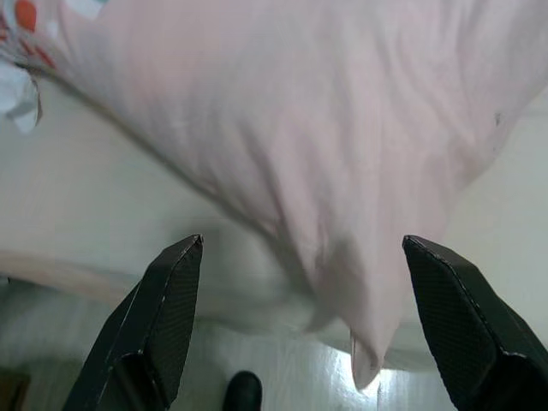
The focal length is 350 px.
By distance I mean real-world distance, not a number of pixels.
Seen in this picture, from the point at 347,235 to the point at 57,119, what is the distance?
391mm

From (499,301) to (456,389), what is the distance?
23 mm

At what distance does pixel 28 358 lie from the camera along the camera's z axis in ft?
2.606

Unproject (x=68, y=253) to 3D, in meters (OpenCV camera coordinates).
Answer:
(-0.206, 0.052, 0.353)

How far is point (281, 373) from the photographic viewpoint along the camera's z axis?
685mm

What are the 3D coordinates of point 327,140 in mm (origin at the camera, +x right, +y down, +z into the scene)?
(29, -30, 173)

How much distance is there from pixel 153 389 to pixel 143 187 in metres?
0.301

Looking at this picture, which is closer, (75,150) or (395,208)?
(395,208)

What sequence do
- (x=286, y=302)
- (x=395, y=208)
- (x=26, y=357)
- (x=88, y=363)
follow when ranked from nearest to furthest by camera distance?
(x=88, y=363)
(x=395, y=208)
(x=286, y=302)
(x=26, y=357)

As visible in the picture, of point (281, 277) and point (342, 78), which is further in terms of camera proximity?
point (281, 277)

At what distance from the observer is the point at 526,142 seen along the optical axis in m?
0.297

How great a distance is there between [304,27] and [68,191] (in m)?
0.312

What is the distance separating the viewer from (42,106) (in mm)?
421

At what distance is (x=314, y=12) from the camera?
18.8cm

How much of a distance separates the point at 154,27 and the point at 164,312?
0.683ft

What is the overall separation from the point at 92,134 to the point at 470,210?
0.388 m

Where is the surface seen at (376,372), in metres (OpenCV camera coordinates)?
(0.053, 0.084, 0.171)

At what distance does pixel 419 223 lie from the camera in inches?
6.91

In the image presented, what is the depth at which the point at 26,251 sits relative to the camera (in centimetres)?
37.1

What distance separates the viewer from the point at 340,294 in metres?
0.180

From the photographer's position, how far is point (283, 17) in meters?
0.192

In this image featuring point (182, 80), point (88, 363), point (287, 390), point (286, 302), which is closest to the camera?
point (88, 363)

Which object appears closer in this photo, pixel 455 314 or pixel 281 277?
pixel 455 314
